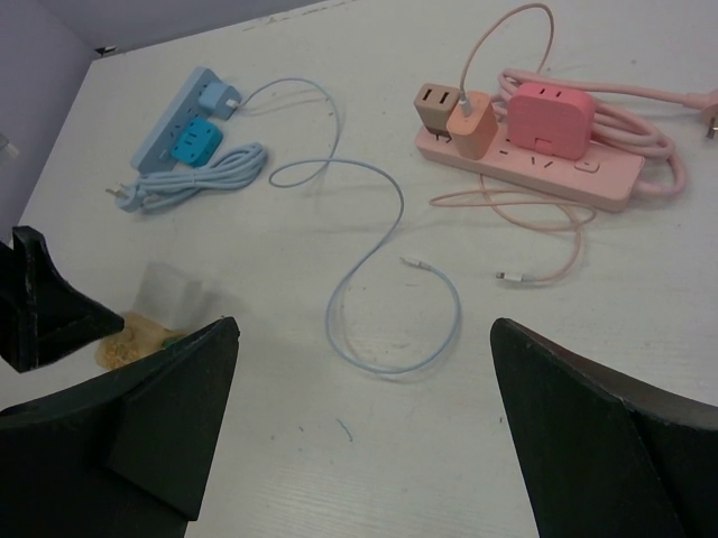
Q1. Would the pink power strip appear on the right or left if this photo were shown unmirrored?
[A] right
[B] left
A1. [A]

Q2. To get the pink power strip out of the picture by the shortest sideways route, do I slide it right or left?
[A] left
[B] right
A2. [B]

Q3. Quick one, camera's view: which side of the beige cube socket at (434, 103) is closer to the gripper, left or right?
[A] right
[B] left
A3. [B]

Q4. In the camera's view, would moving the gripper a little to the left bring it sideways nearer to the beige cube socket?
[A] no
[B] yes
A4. [A]

